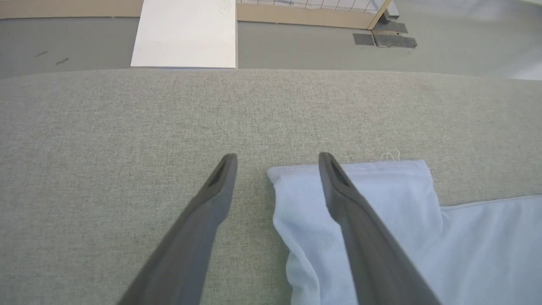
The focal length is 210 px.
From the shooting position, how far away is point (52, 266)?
0.430 feet

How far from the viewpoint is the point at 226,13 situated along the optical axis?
1.594ft

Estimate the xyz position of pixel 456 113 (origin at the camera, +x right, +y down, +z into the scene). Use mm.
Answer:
(197, -33, 210)

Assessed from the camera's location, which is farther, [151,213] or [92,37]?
[92,37]

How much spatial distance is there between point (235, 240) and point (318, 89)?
15.3 cm

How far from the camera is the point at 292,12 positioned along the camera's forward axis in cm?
65.2

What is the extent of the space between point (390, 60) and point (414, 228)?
2.271 feet

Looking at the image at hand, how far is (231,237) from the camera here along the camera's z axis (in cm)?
14.7

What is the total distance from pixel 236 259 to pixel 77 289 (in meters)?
0.11

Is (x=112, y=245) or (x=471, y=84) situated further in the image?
(x=471, y=84)

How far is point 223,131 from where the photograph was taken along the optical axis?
174mm

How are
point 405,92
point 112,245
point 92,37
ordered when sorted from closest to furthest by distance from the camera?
1. point 112,245
2. point 405,92
3. point 92,37

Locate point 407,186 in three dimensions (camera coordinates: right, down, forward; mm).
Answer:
(110, 34, 161)

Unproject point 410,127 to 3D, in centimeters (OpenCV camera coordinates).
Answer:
(13.5, -1.6, 19.5)

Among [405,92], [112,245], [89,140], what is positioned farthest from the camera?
[405,92]

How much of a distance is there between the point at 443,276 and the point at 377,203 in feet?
0.25

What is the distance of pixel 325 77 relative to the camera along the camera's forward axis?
0.21 metres

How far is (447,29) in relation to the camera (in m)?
0.76

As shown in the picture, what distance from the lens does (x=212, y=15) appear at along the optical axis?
1.581 ft

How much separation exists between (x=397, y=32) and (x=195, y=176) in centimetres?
86.3

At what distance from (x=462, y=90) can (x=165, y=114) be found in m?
0.31

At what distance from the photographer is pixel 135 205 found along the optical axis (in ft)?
0.48

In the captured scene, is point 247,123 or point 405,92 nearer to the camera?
point 247,123
